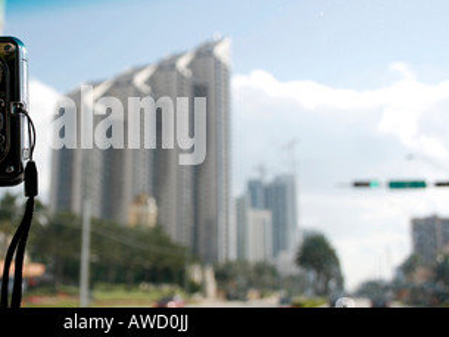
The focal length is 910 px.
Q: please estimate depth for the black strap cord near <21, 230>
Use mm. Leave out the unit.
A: 392
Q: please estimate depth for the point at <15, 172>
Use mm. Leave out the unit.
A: 407
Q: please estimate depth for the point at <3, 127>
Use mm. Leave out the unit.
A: 411
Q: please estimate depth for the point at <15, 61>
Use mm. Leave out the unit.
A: 408
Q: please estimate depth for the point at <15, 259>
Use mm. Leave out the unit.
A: 389
